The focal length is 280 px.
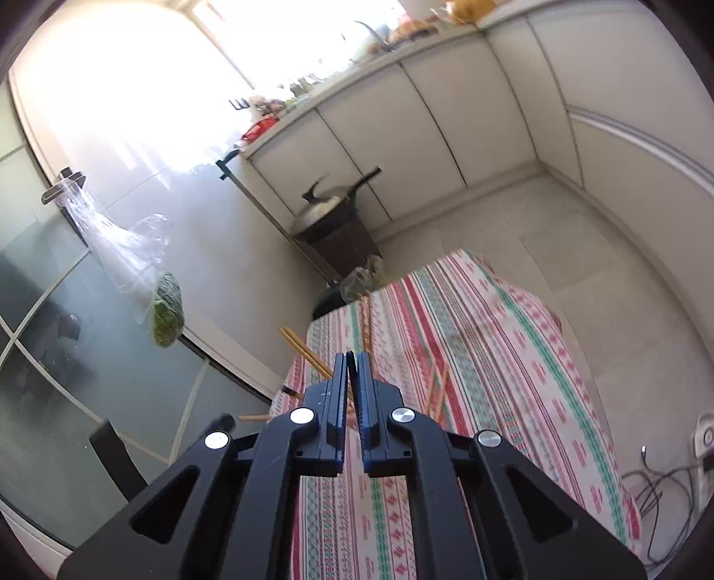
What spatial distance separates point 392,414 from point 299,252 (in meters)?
1.221

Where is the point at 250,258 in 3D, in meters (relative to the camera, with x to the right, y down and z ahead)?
(-0.369, -0.130, 0.941)

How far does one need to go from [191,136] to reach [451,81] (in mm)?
1060

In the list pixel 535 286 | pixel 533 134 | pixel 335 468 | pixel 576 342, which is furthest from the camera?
pixel 533 134

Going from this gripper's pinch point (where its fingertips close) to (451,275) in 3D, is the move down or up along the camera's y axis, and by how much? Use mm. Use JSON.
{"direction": "up", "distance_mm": 77}

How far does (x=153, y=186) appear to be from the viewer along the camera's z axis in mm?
622

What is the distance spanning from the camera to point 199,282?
0.709 meters

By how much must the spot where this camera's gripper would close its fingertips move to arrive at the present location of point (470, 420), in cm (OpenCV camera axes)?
(16.9, 14.4, 21.1)

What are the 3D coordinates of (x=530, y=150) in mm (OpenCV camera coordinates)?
(816, -662, 936)

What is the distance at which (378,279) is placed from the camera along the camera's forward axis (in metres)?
1.085

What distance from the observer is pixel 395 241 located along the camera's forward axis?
1.332 m

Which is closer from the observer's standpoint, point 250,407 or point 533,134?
point 250,407

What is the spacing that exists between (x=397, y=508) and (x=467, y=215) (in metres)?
1.168

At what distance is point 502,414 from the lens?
31.7cm

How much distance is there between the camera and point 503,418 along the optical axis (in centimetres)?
31.1

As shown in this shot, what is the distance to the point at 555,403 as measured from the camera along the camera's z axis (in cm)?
27.2

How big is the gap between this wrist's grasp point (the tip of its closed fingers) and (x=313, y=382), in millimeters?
491

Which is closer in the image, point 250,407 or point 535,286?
point 250,407

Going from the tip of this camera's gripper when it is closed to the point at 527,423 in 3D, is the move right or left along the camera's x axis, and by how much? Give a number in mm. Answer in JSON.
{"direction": "right", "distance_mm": 234}

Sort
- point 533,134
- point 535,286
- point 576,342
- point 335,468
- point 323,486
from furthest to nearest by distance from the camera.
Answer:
point 533,134
point 535,286
point 576,342
point 323,486
point 335,468

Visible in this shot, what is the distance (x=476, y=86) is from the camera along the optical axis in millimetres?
795

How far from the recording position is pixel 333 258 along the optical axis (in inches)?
45.02

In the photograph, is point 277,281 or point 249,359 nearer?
point 249,359

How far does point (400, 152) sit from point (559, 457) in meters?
1.165

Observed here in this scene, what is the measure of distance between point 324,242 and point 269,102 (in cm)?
112.3

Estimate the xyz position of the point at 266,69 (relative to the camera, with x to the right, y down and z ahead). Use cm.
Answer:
(-56.0, -147.2, 128.0)

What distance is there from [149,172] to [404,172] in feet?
3.305
